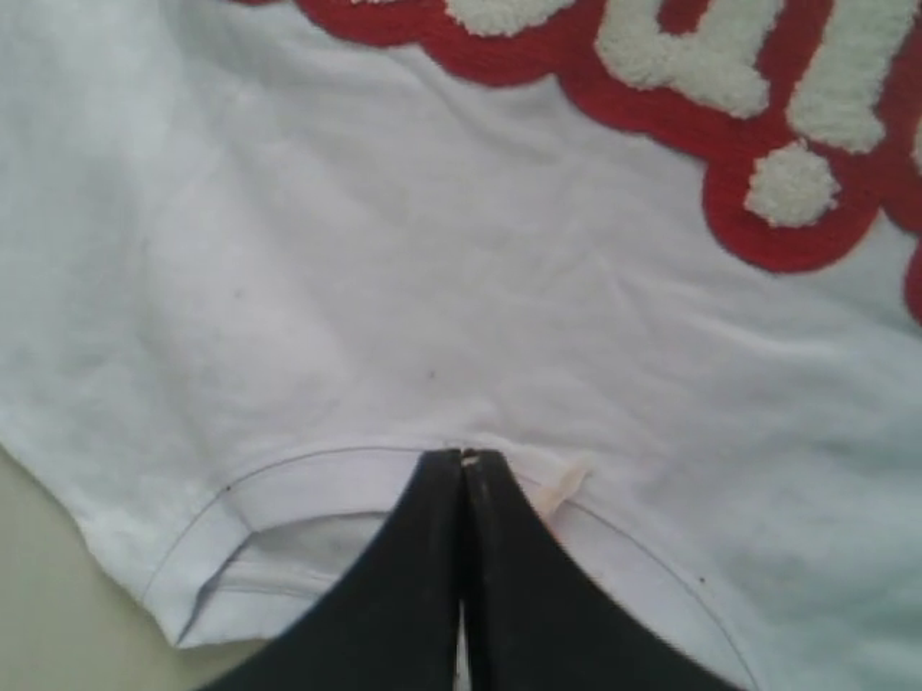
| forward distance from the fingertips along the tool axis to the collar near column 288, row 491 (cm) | 8.6 |
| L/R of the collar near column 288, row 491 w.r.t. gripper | left |
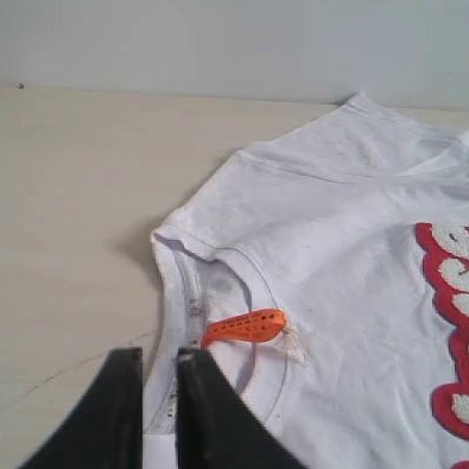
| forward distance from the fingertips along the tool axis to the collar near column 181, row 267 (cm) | 28.0 |
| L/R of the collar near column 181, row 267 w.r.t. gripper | right |
